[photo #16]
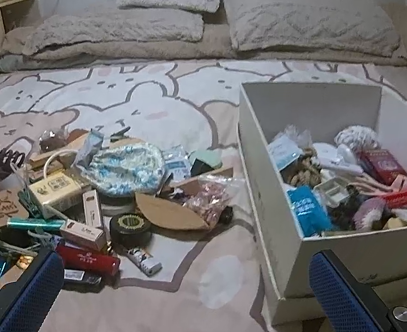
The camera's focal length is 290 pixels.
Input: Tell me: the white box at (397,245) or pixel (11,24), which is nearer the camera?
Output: The white box at (397,245)
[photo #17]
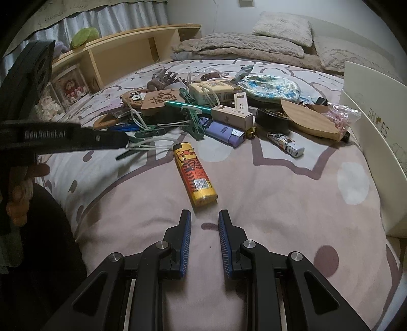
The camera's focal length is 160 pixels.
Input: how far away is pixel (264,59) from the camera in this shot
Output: 62.5 cm
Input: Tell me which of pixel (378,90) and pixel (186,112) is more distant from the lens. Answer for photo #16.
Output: Pixel (186,112)
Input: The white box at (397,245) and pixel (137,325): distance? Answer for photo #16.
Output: 23.4 cm
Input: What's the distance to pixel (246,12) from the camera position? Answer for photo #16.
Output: 93.6 cm
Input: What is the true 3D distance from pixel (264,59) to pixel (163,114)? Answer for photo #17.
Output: 76.4 cm
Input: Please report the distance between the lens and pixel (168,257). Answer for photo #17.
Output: 7.3 cm
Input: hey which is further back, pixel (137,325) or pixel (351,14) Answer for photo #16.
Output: Pixel (351,14)
